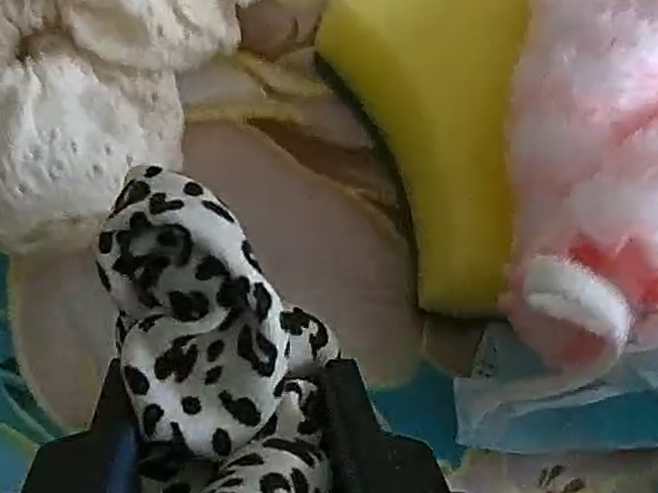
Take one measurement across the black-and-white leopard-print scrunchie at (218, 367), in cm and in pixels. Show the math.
Actual span ≈ 2.8 cm
Edges: (134, 413), (320, 400)
Apparent span = √((320 - 134)² + (413 - 400)²) = 186 px
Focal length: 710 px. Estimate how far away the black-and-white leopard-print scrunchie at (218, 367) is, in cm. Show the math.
Depth = focal length × actual span / apparent span = 710 × 2.8 / 186 = 10.7 cm
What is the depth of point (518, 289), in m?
0.116
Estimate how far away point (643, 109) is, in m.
0.127
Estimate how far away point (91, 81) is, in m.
0.161
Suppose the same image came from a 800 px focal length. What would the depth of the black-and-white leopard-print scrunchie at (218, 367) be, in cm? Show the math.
Depth = focal length × actual span / apparent span = 800 × 2.8 / 186 = 12.0 cm
